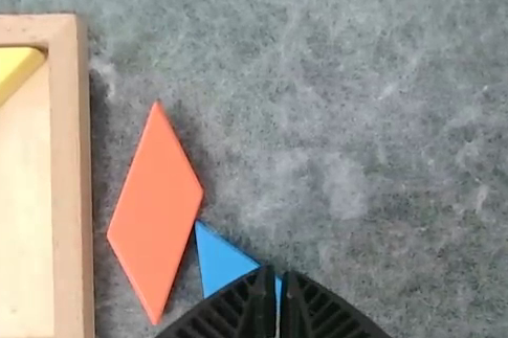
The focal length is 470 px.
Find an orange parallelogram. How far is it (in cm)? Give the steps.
Position in the image: (155, 212)
Opposite edges: (119, 200), (193, 227)
Apparent span = sqrt((193 - 119)^2 + (227 - 200)^2) = 79 px
True span ≈ 2.5 cm
Distance = focal length * true span / apparent span = 470 * 2.5 / 79 = 14.9 cm
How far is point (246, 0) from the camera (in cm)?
17.1
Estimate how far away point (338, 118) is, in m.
0.172
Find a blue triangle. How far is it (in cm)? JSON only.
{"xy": [220, 260], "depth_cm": 16.2}
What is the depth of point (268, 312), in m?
0.125
